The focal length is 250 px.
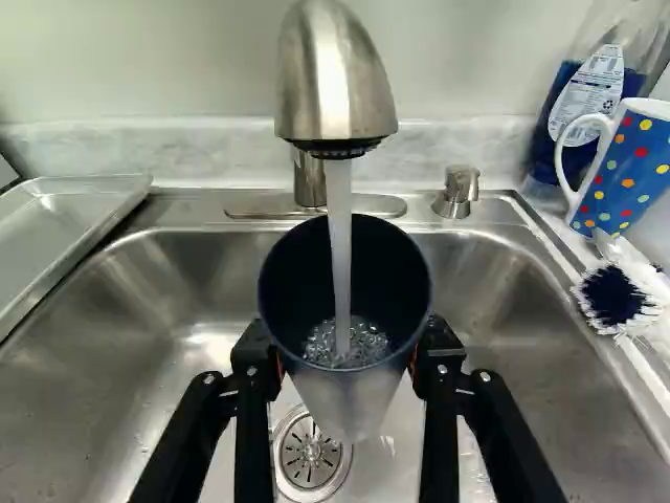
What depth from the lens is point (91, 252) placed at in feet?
0.973

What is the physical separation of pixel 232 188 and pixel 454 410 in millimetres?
422

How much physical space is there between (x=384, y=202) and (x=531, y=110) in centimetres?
25.6

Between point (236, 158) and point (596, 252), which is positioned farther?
point (236, 158)

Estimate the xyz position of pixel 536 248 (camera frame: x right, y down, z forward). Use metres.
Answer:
(0.228, -0.016, 0.295)

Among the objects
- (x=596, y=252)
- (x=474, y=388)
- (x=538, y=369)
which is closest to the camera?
(x=474, y=388)

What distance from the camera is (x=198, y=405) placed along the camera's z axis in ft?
0.350

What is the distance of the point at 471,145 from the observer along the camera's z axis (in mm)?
376

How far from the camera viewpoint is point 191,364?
0.400 m

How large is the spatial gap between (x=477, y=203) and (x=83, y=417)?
1.870ft

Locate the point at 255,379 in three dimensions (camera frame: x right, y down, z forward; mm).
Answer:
(-42, 56, 119)

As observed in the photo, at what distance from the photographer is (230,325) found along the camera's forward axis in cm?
42.9

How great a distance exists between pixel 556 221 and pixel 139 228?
567 millimetres

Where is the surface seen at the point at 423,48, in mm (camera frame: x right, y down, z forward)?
(103, -276, 319)

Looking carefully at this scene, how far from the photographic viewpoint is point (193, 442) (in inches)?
3.74

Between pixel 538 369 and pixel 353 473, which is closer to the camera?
pixel 538 369

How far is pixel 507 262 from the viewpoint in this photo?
0.999 feet

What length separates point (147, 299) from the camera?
0.360m

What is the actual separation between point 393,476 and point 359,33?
0.426 m

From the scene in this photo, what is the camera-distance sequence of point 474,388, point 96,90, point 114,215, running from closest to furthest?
point 474,388, point 114,215, point 96,90

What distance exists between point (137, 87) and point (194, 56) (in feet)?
0.338

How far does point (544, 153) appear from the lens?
0.338 meters
